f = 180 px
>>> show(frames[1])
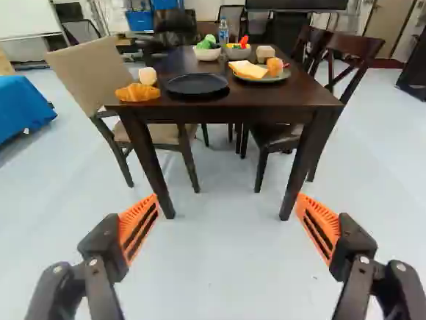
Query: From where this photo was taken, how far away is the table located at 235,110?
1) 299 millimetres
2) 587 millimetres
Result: 2
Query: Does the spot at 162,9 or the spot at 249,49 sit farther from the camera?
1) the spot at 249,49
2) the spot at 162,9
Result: 2
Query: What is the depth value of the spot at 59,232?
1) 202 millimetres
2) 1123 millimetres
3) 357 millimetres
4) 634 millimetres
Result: 2
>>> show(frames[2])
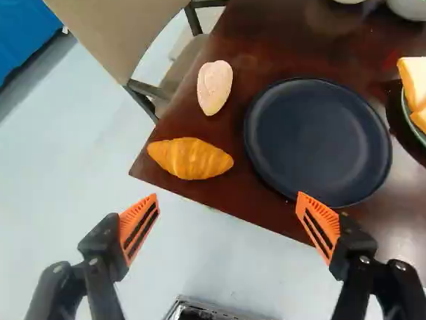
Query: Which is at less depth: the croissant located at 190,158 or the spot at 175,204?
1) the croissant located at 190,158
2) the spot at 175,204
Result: 1
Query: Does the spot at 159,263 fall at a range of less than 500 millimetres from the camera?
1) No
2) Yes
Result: 1
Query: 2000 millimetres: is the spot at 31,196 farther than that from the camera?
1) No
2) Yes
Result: 1
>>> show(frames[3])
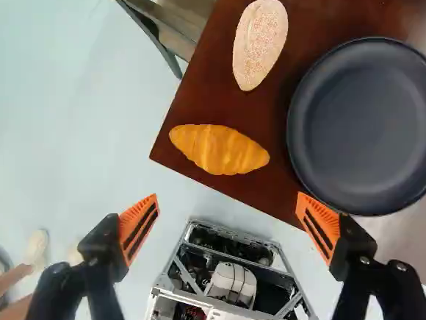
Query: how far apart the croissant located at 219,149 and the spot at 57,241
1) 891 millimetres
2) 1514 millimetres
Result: 2
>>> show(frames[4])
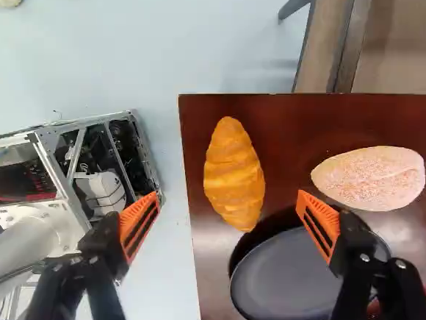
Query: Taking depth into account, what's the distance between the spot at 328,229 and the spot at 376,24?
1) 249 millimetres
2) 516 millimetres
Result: 2
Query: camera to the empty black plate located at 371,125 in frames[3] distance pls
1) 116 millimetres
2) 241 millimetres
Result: 2
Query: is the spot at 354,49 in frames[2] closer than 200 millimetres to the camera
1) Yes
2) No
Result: 2
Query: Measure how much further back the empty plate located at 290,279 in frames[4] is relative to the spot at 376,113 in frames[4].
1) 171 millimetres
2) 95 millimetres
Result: 2
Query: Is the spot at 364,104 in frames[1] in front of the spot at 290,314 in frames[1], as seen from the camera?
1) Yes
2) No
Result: 2
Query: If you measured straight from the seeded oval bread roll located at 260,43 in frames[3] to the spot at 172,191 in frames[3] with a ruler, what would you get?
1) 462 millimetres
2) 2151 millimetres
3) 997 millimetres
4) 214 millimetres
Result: 3
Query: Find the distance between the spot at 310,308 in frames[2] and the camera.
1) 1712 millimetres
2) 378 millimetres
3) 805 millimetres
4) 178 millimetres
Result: 3
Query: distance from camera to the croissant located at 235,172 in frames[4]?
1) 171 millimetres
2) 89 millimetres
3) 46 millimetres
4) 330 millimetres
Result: 1
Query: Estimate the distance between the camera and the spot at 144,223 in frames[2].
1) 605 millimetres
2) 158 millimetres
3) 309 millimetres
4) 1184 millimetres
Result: 2
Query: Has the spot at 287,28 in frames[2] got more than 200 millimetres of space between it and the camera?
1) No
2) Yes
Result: 2
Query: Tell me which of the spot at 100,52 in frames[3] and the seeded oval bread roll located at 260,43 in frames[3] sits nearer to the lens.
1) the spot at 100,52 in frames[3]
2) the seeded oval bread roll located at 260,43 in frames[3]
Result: 2
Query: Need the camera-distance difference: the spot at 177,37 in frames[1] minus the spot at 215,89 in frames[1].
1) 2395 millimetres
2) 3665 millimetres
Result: 1
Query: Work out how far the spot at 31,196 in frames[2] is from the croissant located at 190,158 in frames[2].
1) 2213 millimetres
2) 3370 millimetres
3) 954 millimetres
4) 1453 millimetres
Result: 4
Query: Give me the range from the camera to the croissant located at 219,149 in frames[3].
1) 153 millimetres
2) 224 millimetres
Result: 2
